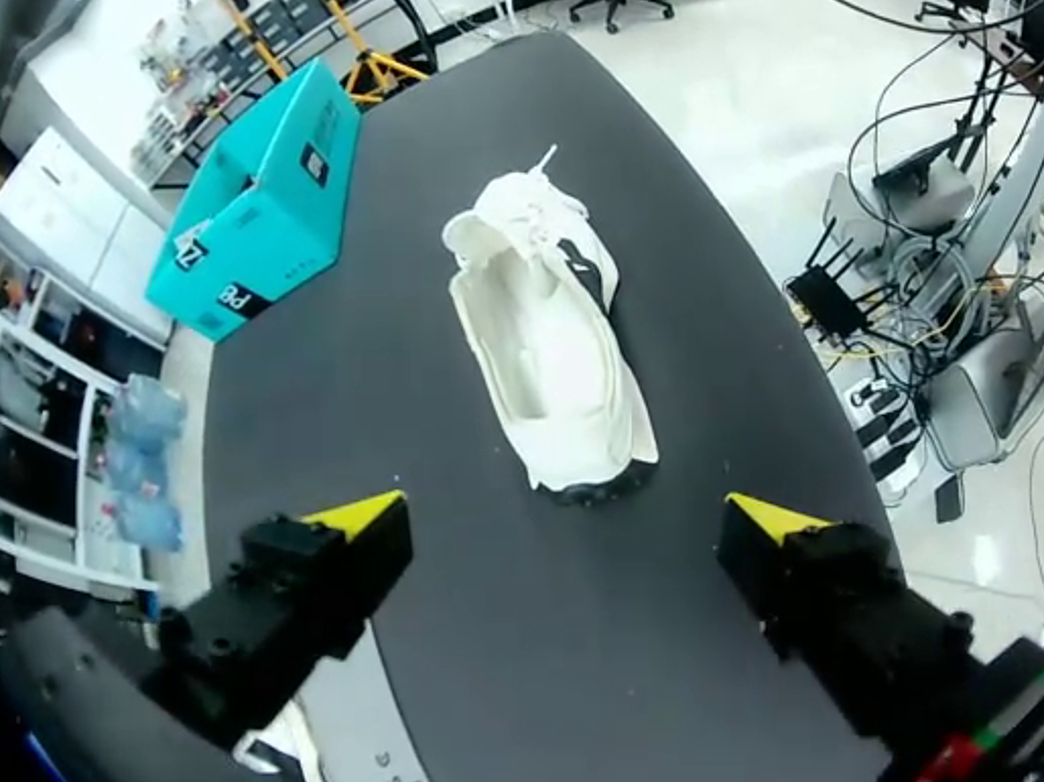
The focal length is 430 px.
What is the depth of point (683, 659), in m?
0.22
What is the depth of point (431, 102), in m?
0.59
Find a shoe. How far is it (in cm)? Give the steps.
Position in the image: (557, 279)
Endpoints: (480, 367), (608, 316)
Apparent size = sqrt((608 - 480)^2 + (367 - 316)^2) = 138 px
Real size: about 8.0 cm
Distance from the camera = focal length * real size / apparent size = 430 * 8.0 / 138 = 24.9 cm
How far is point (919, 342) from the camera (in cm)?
76.1
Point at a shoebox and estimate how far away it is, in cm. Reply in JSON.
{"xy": [258, 218], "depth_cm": 37.4}
